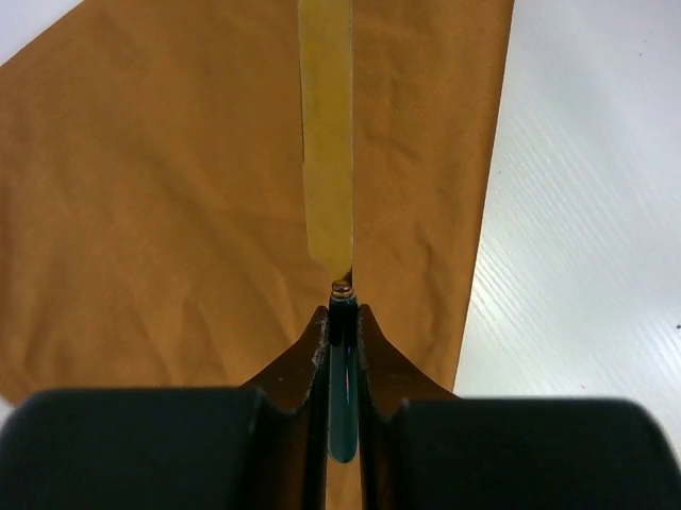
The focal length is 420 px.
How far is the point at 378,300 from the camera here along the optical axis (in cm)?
24.8

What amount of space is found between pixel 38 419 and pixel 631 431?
0.05 metres

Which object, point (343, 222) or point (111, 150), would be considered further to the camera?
point (111, 150)

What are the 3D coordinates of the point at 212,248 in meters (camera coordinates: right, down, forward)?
(-0.075, -0.005, 0.233)

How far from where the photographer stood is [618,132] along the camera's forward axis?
0.25 metres

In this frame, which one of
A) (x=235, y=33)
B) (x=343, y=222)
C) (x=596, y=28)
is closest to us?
(x=343, y=222)

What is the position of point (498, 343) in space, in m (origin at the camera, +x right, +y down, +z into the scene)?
(0.097, 0.055, 0.264)

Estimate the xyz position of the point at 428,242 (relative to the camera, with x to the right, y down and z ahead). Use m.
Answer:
(0.048, -0.009, 0.245)

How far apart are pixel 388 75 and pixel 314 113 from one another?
13.1cm

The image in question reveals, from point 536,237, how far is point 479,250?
1.48 inches

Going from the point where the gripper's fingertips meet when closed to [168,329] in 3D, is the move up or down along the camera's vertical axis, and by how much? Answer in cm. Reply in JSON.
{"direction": "down", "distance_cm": 2.3}

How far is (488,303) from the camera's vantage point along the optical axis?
259 millimetres

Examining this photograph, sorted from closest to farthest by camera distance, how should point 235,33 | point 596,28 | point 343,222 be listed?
1. point 343,222
2. point 235,33
3. point 596,28

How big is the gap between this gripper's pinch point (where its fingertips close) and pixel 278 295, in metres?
0.10

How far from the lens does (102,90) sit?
0.699ft

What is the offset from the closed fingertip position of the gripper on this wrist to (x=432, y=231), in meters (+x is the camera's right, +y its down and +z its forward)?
(0.052, -0.034, 0.095)

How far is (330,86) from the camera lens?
0.11m

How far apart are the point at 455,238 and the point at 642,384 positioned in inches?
6.80

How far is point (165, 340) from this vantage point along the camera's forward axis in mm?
237

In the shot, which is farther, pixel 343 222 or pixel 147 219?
pixel 147 219

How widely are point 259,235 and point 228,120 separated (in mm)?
64

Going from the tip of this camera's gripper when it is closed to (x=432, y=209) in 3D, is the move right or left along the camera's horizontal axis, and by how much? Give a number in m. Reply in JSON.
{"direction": "right", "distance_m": 0.052}

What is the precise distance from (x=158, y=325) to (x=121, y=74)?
0.14m

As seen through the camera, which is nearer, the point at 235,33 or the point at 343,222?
the point at 343,222

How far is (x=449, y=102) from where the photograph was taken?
0.23m

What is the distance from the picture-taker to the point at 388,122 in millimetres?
233

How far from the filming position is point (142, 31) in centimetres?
21.1
